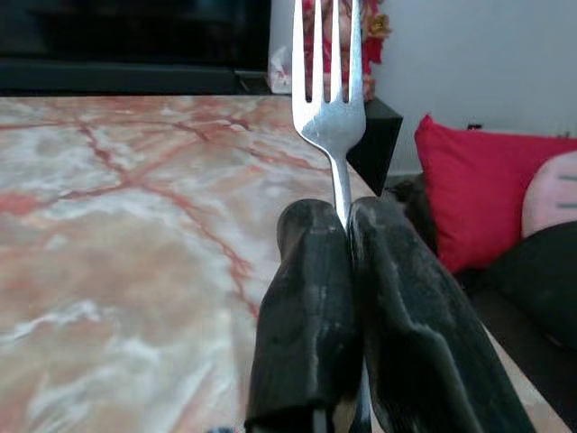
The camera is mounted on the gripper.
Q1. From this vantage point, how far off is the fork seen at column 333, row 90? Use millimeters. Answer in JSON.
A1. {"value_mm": 121}

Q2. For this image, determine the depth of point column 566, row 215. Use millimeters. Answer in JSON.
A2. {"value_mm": 695}

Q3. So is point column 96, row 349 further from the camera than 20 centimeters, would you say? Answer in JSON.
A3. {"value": true}

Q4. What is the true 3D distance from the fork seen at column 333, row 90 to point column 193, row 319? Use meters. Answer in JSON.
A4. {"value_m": 0.228}

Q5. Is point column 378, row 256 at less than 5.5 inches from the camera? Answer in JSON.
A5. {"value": true}

